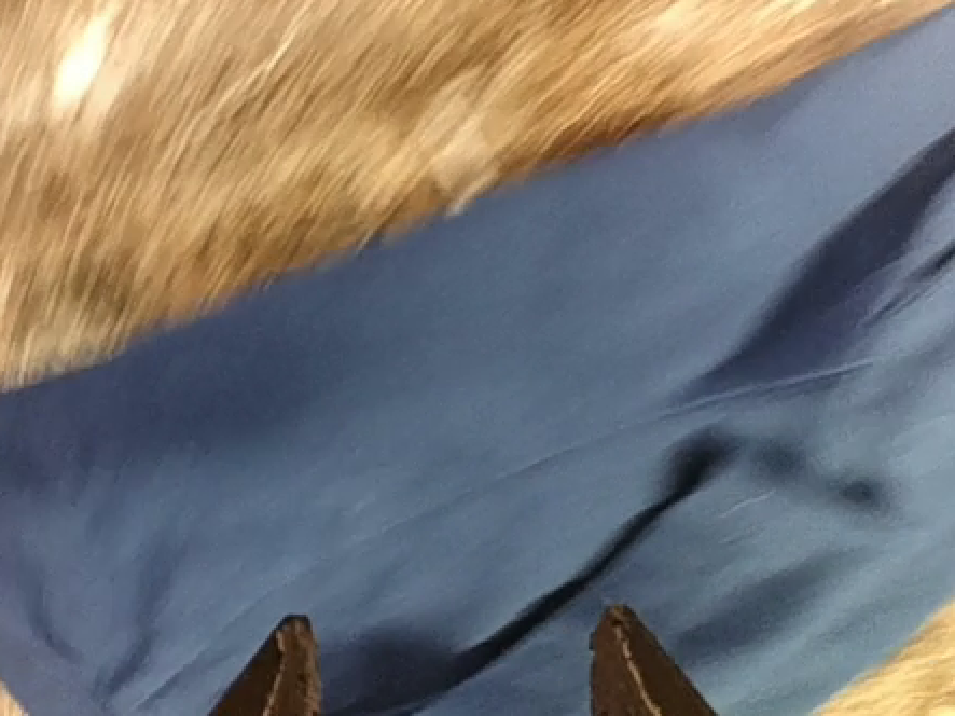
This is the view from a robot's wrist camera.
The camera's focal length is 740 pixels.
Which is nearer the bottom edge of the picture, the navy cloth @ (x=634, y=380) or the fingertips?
The fingertips are nearer the bottom of the picture than the navy cloth @ (x=634, y=380).
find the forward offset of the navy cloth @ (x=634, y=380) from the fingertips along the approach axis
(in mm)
That'd be 93 mm.
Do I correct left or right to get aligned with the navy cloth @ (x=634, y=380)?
Hmm, right.
